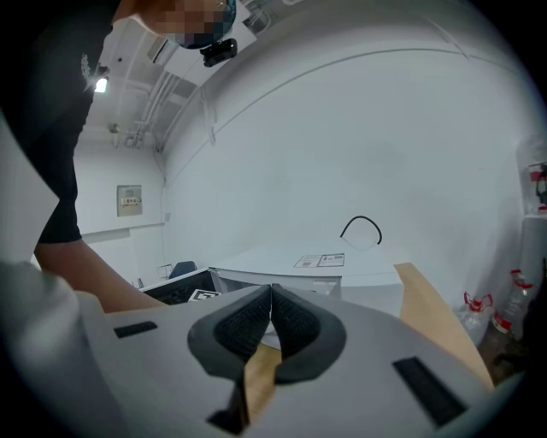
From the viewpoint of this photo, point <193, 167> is 1325mm away.
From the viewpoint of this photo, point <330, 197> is 657mm away.
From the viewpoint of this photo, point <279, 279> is 221mm away.
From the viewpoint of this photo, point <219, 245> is 1163mm away.
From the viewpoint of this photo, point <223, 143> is 1042mm away.
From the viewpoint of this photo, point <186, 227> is 1496mm away.
